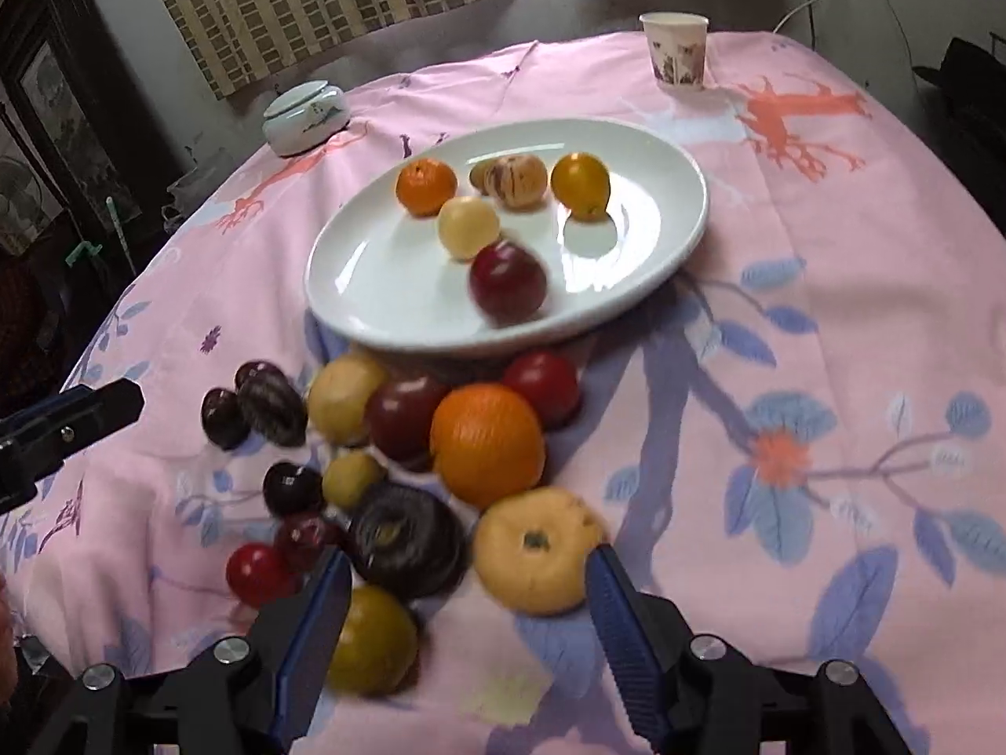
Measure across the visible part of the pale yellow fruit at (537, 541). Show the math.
Real span ≈ 4.3 cm
Edges: (513, 610), (557, 488)
Span in the image = √((557 - 513)² + (610 - 488)²) = 130 px
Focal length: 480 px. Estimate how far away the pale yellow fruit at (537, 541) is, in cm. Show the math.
Depth = focal length × real span / span in the image = 480 × 4.3 / 130 = 15.9 cm
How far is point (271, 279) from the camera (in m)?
0.37
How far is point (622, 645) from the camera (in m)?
0.09
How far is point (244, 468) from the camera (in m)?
0.25
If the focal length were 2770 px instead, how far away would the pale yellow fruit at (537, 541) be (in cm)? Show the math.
Depth = focal length × real span / span in the image = 2770 × 4.3 / 130 = 91.6 cm
